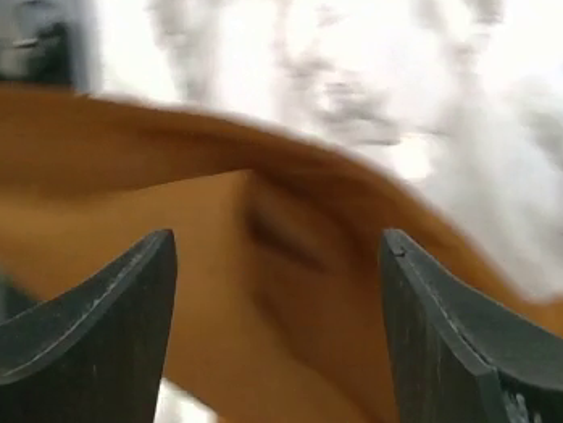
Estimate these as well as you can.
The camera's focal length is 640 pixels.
Which object lies further away from the lens, the spot at x=170, y=91 or the spot at x=50, y=255?
The spot at x=170, y=91

Give me the range from the camera to the spot at x=168, y=81. I need it in centimetres. No need to be exact.
Approximately 46 cm

What's the length of the vector from the spot at x=170, y=91 to the spot at x=108, y=323? I need it in centimetres. No need to be exact.
Approximately 38 cm

Is the spot at x=108, y=323 further back in the scene than the spot at x=512, y=221? Return a boolean.
False

